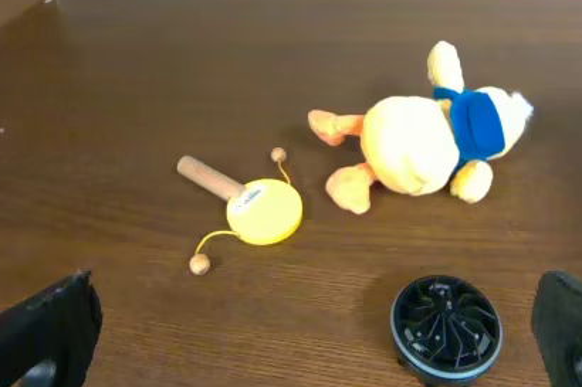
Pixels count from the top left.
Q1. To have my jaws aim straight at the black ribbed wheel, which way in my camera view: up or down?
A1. In the picture, down.

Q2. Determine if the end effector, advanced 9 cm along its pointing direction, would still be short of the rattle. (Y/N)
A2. Y.

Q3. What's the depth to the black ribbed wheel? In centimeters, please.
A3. Depth: 21.8 cm.

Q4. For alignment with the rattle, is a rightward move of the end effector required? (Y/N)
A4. N.

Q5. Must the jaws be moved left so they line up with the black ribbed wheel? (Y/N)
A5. N.

